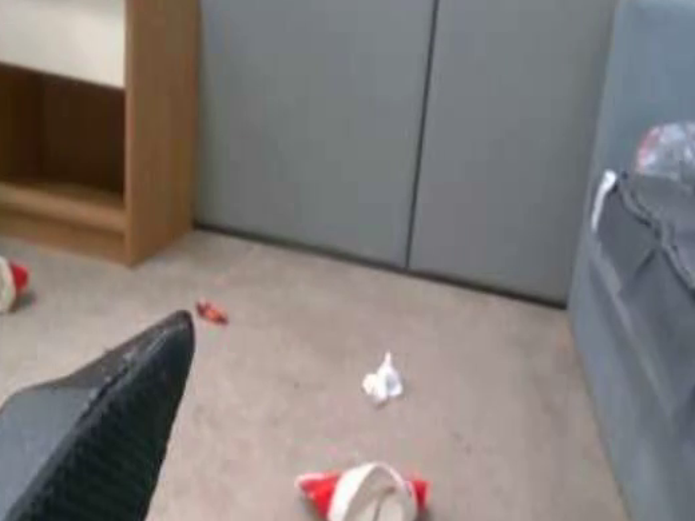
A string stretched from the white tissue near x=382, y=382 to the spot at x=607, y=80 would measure 70 centimetres.
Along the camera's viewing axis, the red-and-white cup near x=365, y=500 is 73 centimetres out.
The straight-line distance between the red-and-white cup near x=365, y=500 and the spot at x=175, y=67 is 101 centimetres.
